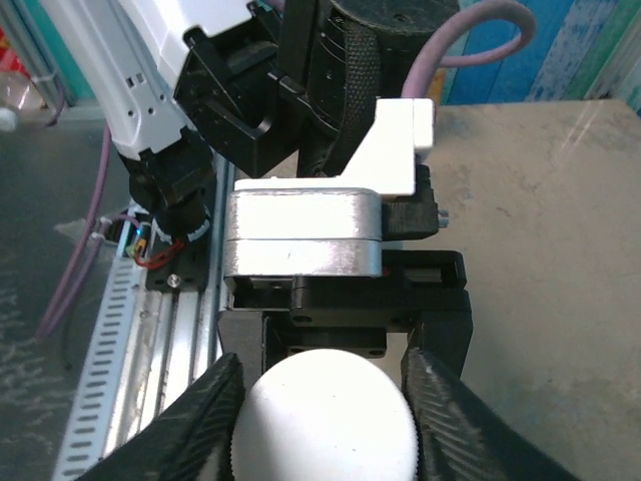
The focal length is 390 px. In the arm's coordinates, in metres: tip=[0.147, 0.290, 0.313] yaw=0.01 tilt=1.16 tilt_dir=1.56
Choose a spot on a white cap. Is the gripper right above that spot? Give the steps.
White cap: pixel (326, 422)
Spot straight below the gripper: (326, 372)
Error right in the image ≈ 0.000 m
Error up in the image ≈ -0.014 m
Image right, in the arm's axes = (cos(yaw), sin(yaw)) = (cos(0.01), sin(0.01)) = (1.000, 0.010)
Image up, in the arm's axes = (-sin(yaw), cos(yaw)) = (-0.010, 1.000)
Move = error right · image right + error up · image up = 0.000 · (1.000, 0.010) + (-0.014) · (-0.010, 1.000) = (0.000, -0.014) m
Target = tip + move = (0.147, 0.290) + (0.000, -0.014) = (0.147, 0.276) m
Distance to move = √(0.000² + (-0.014)²) = 0.014 m
Lined up (within 0.02 m)? 0.014 < 0.02, so yes
